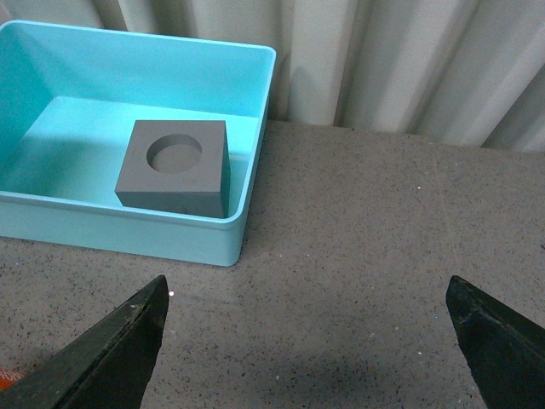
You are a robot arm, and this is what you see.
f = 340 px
[INFO] depth reading for the surface at column 473, row 304 (cm): 9
[INFO] camera-nearest of the surface at column 343, row 331 and the surface at column 456, row 173: surface at column 343, row 331
[INFO] farther target (the surface at column 525, row 186, the surface at column 520, row 334): surface at column 525, row 186
